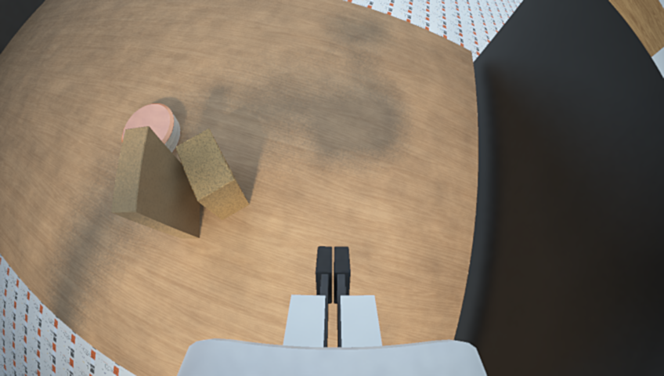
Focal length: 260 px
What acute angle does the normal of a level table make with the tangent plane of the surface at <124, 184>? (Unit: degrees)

90 degrees.

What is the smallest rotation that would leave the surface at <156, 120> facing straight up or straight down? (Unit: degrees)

0 degrees.

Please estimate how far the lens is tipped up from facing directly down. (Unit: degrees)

20 degrees.

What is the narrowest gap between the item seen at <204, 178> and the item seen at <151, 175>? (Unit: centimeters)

0.4 centimeters.

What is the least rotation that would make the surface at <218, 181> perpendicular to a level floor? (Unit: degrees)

90 degrees.

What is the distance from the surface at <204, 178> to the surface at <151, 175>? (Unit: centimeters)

5.2 centimeters.

